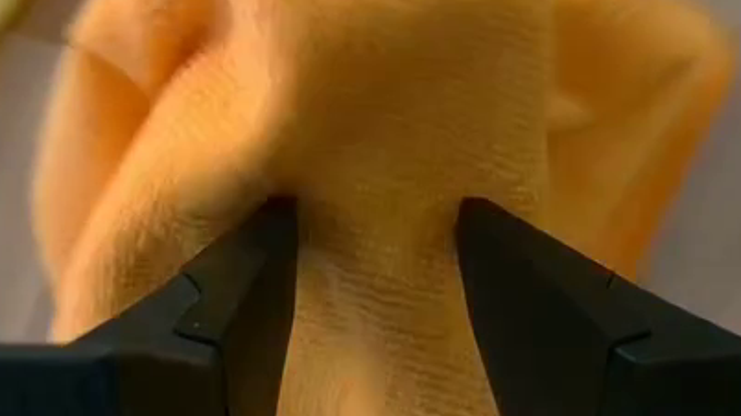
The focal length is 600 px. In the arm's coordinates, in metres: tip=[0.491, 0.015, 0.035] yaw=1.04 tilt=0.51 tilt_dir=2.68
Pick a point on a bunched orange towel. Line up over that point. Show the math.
Bunched orange towel: pixel (364, 104)
Spot straight below the gripper: (385, 229)
Gap right in the picture ≈ -0.004 m
Gap up in the picture ≈ 0.019 m
Picture right, in the arm's axes = (cos(yaw), sin(yaw)) = (cos(1.04), sin(1.04)) = (0.506, 0.862)
Picture up, in the arm's axes = (-sin(yaw), cos(yaw)) = (-0.862, 0.506)
Move = gap right × picture right + gap up × picture up = -0.004 × (0.506, 0.862) + 0.019 × (-0.862, 0.506) = (-0.018, 0.006) m
Target = tip + move = (0.491, 0.015) + (-0.018, 0.006) = (0.473, 0.021) m
Length of the move = √((-0.018)² + 0.006²) = 0.019 m
Lined up before the move (within 0.02 m)? 0.019 < 0.02, so yes
